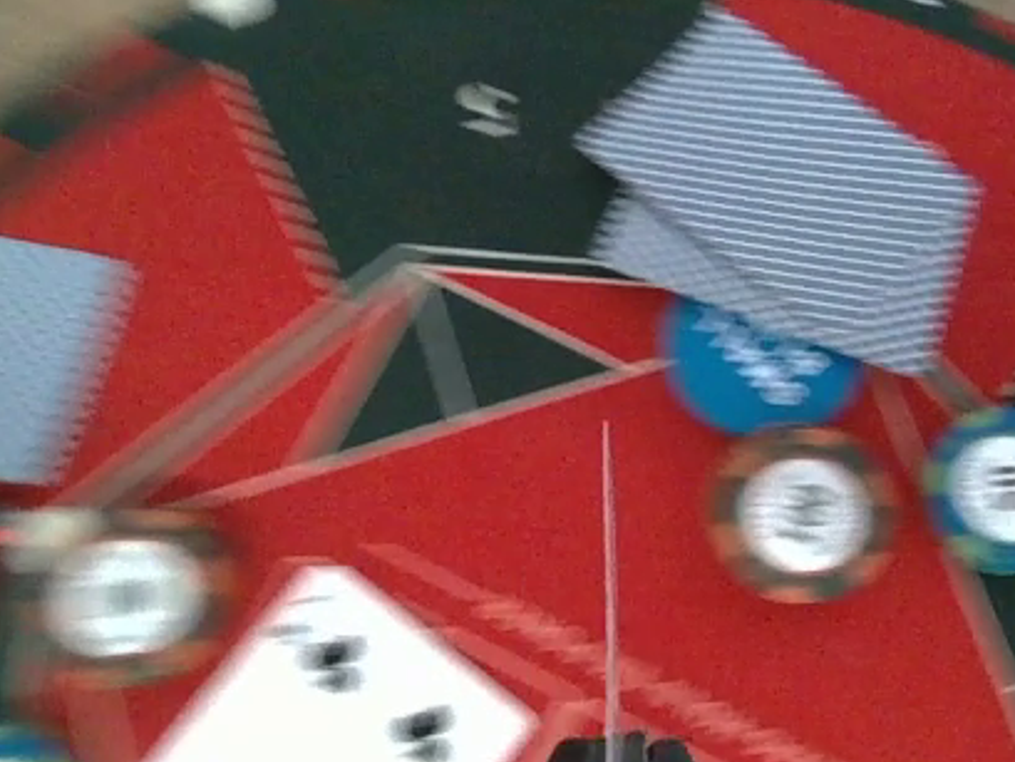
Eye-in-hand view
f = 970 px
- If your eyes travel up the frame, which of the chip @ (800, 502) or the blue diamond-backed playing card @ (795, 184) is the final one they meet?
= the blue diamond-backed playing card
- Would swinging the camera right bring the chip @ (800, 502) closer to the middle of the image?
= yes
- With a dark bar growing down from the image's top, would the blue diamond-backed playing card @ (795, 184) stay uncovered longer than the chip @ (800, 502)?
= no
